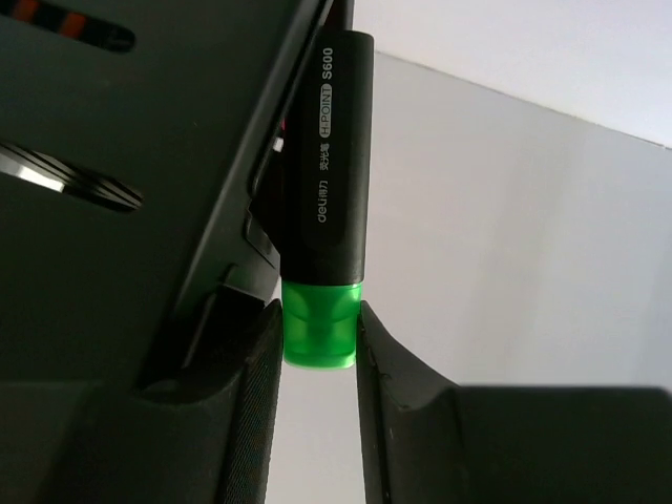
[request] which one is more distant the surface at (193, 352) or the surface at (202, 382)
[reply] the surface at (193, 352)
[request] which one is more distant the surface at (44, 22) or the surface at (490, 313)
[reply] the surface at (490, 313)
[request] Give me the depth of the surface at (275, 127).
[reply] 97 mm
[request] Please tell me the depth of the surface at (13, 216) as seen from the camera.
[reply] 79 mm
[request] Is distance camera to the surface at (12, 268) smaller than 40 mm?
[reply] no
